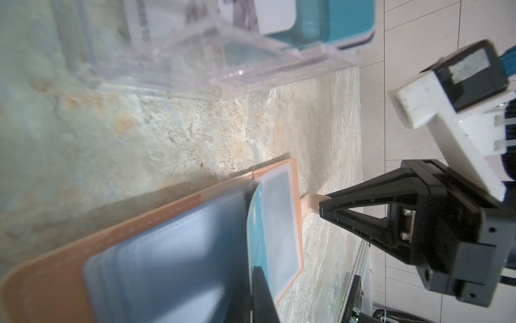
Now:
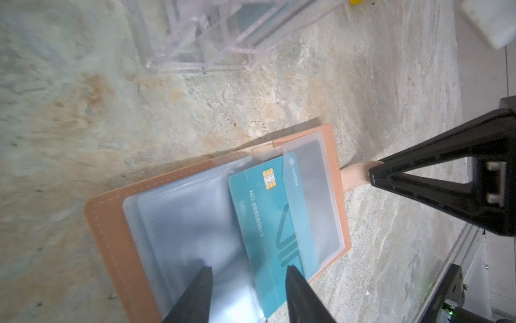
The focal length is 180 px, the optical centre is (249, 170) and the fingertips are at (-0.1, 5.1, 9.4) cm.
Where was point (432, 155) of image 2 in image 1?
[368, 198]
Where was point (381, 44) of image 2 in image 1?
[324, 97]
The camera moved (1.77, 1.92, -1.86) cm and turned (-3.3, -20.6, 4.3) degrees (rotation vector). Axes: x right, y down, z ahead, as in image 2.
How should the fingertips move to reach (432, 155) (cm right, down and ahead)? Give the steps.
Same point in image 1: (368, 198)
Lens distortion: small
With the camera's turn undone = (368, 198) rotated by (3.3, 20.6, -4.3) degrees = (498, 181)
Parallax in x = 498 - 432 = 66 px
Pixels from centre = 498 - 249 = 249 px
Depth = (focal length * move right - pixels from centre * move ahead) / parallax = (180 * 1.77 - 249 * (-1.86)) / 66 = (318.6 - (-463.14)) / 66 = 781.74 / 66 = 11.8 cm
Right of the camera = (x - centre x) * depth / focal length = (432 - 249) * 11.8 / 180 = 12.0 cm
Down from the camera = (y - centre y) * depth / focal length = (155 - 170) * 11.8 / 180 = -1.0 cm
Offset = (right, down, depth) - fingertips = (12.0, -1.0, 11.8) - (-0.1, 5.1, 9.4) = (12.1, -6.1, 2.4) cm
Would closing now pinch that exact spot? no
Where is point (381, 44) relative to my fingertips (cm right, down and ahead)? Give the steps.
Same point in image 1: (324, 97)
Lens distortion: small
With the camera's turn undone = (324, 97) rotated by (3.3, 20.6, -4.3) degrees = (414, 53)
Parallax in x = 414 - 381 = 33 px
Pixels from centre = 414 - 249 = 165 px
Depth = (focal length * move right - pixels from centre * move ahead) / parallax = (180 * 1.77 - 165 * (-1.86)) / 33 = (318.6 - (-306.9)) / 33 = 625.5 / 33 = 19.0 cm
Right of the camera ~ 14.0 cm
Down from the camera ~ -12.4 cm
Offset = (right, down, depth) - fingertips = (14.0, -12.4, 19.0) - (-0.1, 5.1, 9.4) = (14.1, -17.5, 9.6) cm
Would closing now pinch that exact spot? no
